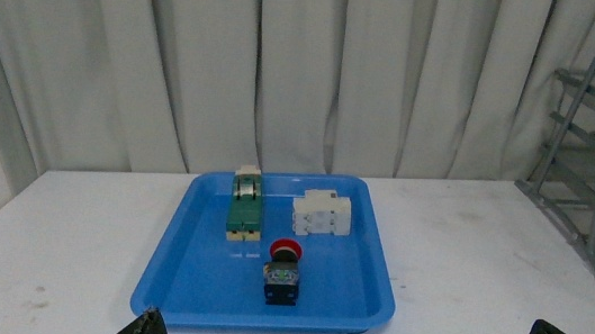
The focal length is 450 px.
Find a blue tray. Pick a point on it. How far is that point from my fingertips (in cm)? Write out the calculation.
Where the fingertips would meet: pixel (337, 315), depth ≈ 10.2 cm
Blue tray: pixel (185, 282), depth ≈ 51.3 cm
Forward = object depth - fingertip depth = 51.3 - 10.2 = 41.1 cm
Right of the fingertips ≈ -13.8 cm
Down from the fingertips ≈ 4.9 cm
Distance = √(forward² + right² + down²) = √(41.1² + (-13.8)² + 4.9²) = 43.6 cm
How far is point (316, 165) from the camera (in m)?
0.732
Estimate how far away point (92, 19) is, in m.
0.615
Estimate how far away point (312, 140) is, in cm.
70.7
